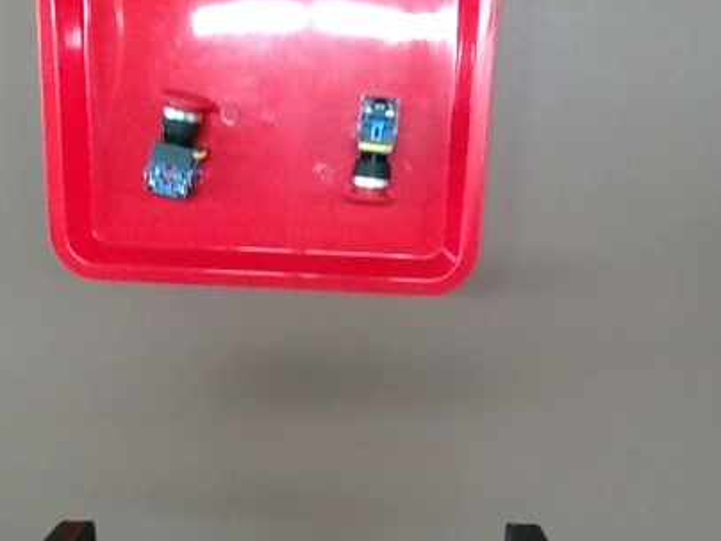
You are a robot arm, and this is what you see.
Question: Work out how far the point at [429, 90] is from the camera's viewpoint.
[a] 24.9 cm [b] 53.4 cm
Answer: [b]

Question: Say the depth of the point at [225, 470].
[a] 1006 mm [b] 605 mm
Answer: [b]

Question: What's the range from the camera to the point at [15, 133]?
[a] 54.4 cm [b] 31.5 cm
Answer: [a]

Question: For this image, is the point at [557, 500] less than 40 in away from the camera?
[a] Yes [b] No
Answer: [a]

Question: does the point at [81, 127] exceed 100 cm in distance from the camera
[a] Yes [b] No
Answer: [b]

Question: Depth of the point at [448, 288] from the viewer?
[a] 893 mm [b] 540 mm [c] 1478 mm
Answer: [b]

